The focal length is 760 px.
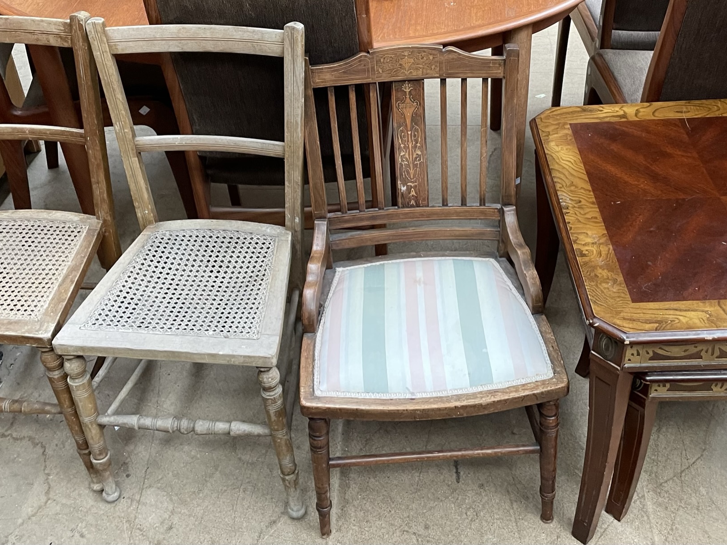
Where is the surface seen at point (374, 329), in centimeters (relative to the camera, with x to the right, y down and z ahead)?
(3, 13, 167)

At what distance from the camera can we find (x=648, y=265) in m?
1.39

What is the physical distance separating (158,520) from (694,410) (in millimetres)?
1436

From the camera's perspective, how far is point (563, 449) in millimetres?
1973

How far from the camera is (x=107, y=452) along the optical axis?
74.4 inches

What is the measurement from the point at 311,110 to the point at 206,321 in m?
0.52

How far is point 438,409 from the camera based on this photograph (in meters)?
1.51

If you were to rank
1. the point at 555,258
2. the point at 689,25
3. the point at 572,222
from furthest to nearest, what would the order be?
the point at 555,258 → the point at 689,25 → the point at 572,222

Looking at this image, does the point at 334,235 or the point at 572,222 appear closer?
the point at 572,222

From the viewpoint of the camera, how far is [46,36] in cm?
174

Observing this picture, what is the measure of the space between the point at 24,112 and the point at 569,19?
1.93m

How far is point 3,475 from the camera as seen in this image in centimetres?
204

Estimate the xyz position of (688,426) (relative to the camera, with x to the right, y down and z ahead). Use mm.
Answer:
(874, 414, 2012)

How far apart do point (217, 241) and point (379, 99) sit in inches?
21.7

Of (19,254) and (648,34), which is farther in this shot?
(648,34)

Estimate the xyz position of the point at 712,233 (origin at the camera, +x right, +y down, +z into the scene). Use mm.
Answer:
(677, -76, 1450)

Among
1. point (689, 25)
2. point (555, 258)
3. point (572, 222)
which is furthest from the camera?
point (555, 258)

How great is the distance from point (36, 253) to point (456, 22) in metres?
1.19

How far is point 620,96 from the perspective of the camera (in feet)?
7.51

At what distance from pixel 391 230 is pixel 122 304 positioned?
640 millimetres

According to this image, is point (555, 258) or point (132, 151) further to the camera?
point (555, 258)

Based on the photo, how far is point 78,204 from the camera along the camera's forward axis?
299 cm

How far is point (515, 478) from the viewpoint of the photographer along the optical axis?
192 cm
